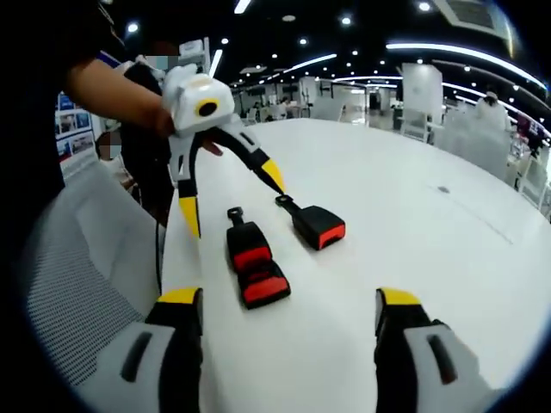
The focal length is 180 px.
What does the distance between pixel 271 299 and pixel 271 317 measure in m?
0.02

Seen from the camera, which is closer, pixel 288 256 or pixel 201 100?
pixel 201 100

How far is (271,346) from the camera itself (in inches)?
5.33

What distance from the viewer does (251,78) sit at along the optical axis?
199.75 inches

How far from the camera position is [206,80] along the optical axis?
0.16m

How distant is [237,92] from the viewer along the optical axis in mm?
5222

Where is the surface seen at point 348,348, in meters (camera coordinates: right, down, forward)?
(0.062, 0.128, 0.123)

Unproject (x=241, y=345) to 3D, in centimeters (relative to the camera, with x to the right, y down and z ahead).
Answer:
(-3.8, 13.0, 13.7)

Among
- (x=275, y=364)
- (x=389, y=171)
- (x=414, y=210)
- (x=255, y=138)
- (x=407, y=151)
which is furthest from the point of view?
(x=407, y=151)

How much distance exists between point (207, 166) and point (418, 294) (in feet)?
2.21

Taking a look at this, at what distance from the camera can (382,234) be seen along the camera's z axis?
0.24 m

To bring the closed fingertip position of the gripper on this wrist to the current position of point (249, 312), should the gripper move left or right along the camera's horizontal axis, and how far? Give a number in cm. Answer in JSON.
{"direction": "left", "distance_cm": 3.8}

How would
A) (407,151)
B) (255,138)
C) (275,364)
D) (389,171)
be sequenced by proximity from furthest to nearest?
(407,151) → (389,171) → (255,138) → (275,364)

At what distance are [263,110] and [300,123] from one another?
14.090 ft

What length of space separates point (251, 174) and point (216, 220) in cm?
20.8

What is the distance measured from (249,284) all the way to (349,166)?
16.85 inches

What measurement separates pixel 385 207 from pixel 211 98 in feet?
1.07

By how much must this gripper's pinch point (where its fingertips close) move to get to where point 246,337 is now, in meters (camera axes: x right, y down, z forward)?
(-0.038, 0.063, 0.018)

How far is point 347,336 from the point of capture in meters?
0.13

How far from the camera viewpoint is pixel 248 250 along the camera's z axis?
20.6 cm

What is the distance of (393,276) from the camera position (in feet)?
0.59

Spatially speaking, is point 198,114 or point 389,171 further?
point 389,171

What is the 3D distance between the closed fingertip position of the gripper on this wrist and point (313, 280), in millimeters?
81

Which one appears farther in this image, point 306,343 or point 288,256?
point 288,256

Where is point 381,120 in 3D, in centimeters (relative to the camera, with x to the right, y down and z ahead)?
(302.0, -271.5, 437.0)

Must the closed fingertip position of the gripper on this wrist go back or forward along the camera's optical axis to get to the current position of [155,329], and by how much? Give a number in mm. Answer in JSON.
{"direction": "back", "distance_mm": 52}

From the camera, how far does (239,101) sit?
5272 millimetres
